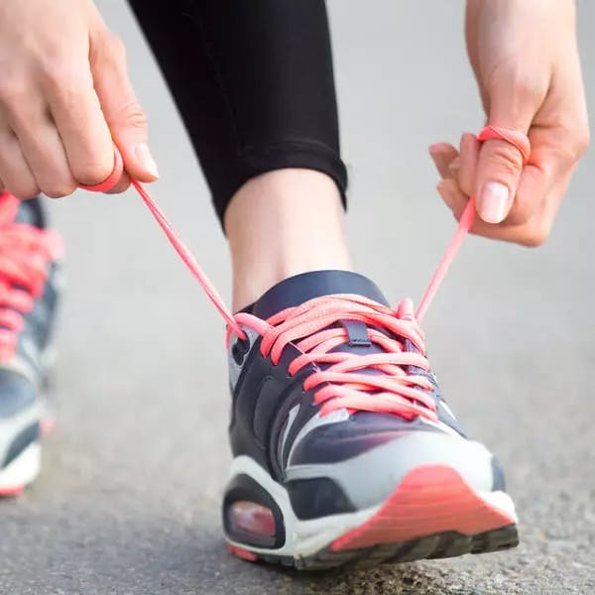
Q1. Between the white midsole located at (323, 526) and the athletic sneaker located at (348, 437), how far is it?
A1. ~4.9 centimeters

